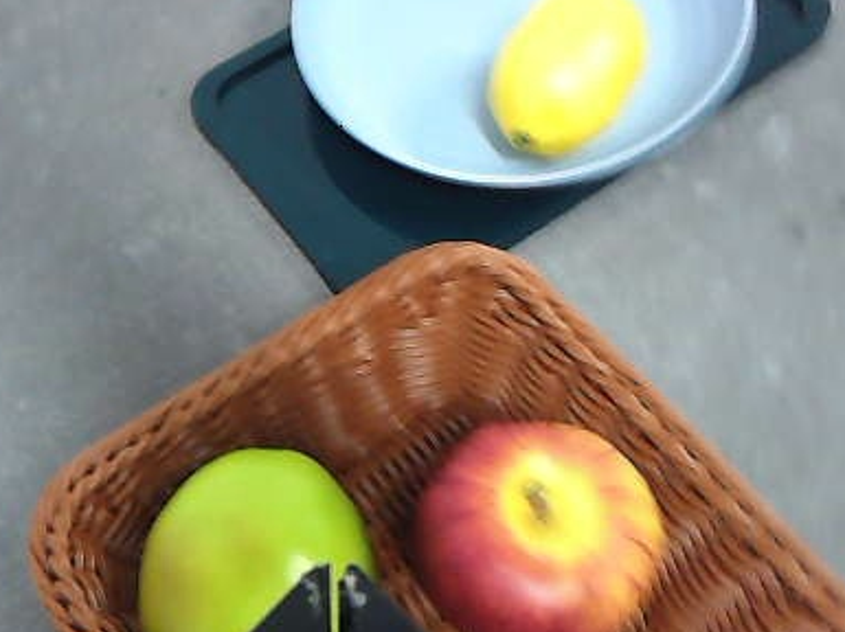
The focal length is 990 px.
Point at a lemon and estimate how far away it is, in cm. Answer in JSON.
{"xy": [565, 73], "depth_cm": 40.5}
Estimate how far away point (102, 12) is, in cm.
52.4
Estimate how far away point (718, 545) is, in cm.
31.1
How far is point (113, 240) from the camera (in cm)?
45.4
